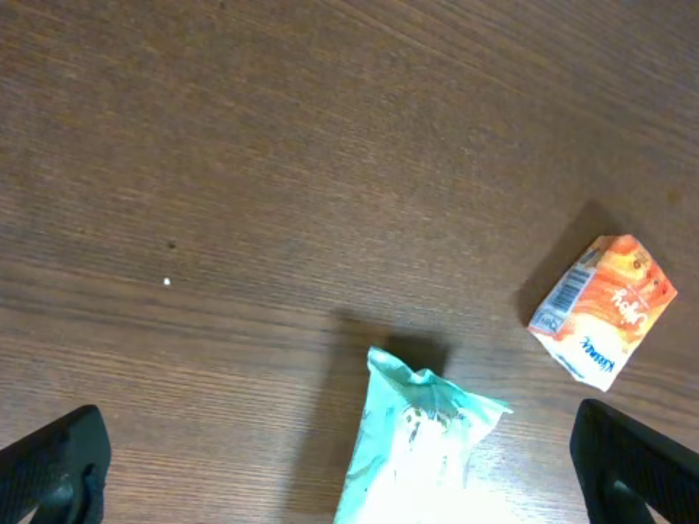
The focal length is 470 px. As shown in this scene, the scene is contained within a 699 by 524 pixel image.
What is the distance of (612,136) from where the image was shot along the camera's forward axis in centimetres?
27.6

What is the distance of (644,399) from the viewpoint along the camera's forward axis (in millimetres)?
315

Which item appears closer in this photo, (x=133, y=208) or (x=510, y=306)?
(x=133, y=208)

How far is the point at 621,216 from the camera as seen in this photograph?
287 mm

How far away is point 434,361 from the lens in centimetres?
26.1

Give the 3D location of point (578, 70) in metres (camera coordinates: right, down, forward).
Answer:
(0.128, -0.107, 0.263)

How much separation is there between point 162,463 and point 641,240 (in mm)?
301

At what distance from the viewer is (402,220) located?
0.798ft

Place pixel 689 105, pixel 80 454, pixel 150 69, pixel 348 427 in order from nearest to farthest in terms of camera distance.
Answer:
pixel 80 454, pixel 150 69, pixel 348 427, pixel 689 105

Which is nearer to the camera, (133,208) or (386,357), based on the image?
(133,208)

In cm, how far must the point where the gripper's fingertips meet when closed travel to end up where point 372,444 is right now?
14.3

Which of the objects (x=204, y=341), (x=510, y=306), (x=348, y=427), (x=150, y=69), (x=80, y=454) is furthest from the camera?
(x=510, y=306)

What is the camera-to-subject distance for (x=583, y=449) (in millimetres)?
92

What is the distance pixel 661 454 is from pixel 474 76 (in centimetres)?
21.3

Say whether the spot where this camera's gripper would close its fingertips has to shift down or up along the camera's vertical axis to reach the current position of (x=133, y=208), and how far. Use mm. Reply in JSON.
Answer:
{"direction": "up", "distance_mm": 57}

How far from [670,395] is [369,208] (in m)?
0.255

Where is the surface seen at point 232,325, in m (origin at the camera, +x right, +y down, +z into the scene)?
(-0.056, 0.030, 0.224)

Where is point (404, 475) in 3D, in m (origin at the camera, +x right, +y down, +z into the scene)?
(0.025, 0.098, 0.216)

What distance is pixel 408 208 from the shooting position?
0.243 m

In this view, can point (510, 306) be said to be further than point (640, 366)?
No

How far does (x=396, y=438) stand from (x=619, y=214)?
0.193 m

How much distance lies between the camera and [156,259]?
0.686 feet

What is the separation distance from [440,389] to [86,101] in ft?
0.674

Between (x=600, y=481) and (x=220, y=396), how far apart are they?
0.588ft

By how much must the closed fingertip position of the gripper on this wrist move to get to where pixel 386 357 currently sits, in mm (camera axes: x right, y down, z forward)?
(20, 12, 132)

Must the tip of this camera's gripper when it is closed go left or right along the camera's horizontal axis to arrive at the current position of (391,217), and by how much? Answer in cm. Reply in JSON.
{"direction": "right", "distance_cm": 2.3}

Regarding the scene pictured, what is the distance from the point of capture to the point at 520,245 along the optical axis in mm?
267
